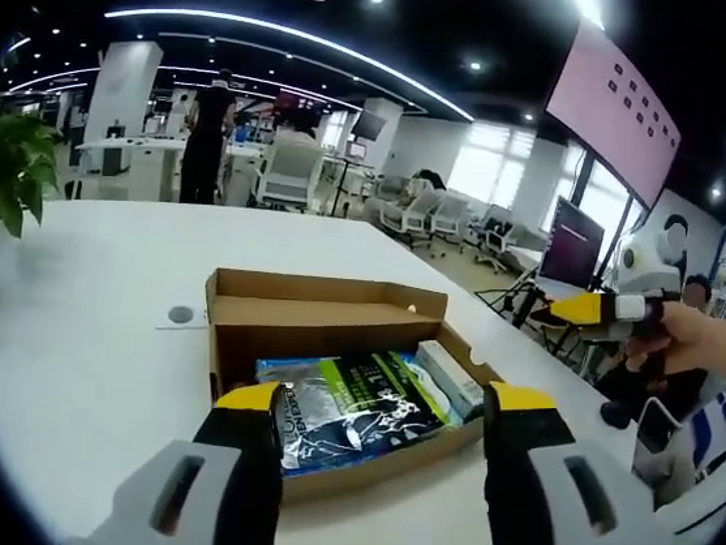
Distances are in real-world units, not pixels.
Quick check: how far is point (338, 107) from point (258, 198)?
16.1 feet

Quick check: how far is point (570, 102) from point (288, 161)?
6.9 feet

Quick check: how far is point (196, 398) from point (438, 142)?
20.5 feet

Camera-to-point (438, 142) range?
17.8 feet

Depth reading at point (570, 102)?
1.4 feet

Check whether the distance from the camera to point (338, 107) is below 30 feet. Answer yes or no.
yes

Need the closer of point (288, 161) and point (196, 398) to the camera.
point (196, 398)

